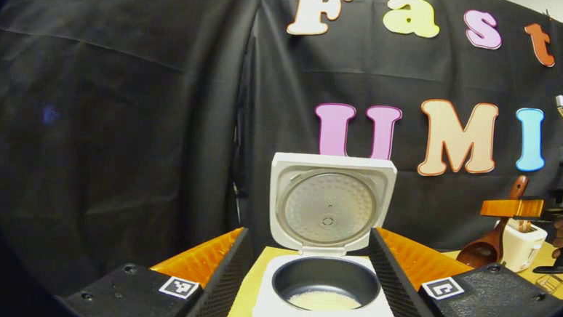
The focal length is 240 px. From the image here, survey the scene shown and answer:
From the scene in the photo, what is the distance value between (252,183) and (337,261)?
0.496 m

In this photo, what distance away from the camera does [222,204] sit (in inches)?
31.22

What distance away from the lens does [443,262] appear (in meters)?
0.086

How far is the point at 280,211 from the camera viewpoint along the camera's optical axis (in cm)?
45.5

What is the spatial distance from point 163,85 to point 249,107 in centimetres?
36.8

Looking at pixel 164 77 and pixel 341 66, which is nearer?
pixel 164 77

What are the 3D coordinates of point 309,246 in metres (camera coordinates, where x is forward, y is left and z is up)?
(0.483, -0.056, -0.224)

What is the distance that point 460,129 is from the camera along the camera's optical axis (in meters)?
0.612

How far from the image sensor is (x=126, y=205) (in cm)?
44.1

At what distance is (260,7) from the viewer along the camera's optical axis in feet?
2.799

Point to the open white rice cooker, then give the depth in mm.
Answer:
(324, 300), 405 mm

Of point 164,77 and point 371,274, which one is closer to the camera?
point 371,274

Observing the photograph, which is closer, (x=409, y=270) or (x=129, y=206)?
(x=409, y=270)

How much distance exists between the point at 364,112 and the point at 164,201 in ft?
2.296

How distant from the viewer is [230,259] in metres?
0.115

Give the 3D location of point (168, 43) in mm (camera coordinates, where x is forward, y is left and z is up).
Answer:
(481, 307, 320)

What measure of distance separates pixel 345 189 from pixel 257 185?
1.574 ft

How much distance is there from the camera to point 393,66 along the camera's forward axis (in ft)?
2.297
